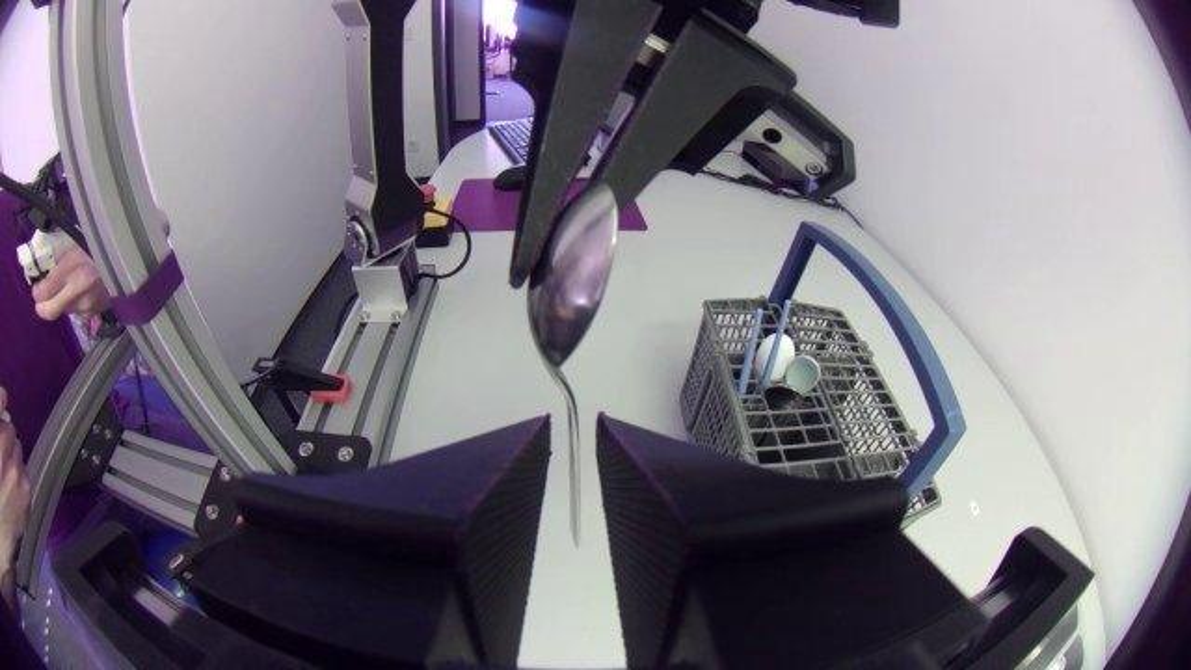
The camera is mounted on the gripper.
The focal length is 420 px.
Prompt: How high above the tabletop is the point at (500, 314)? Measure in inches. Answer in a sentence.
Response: Its height is 0.0 inches.

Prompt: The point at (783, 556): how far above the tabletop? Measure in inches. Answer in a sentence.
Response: Its height is 10.9 inches.

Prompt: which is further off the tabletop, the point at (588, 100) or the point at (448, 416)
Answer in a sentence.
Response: It's the point at (588, 100).

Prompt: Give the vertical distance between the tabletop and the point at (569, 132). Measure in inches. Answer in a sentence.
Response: Its height is 11.9 inches.

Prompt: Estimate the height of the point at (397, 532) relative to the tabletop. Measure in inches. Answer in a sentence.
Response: It's 11.1 inches up.

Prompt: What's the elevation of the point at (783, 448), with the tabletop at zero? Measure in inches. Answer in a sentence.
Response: Its height is 4.7 inches.

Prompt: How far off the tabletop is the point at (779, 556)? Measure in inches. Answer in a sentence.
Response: Its height is 10.9 inches.

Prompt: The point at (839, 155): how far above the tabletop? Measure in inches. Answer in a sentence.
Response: Its height is 11.7 inches.

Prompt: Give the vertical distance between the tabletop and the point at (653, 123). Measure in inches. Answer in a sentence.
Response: Its height is 12.0 inches.

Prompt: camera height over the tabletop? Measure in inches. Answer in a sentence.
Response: It's 12.8 inches up.

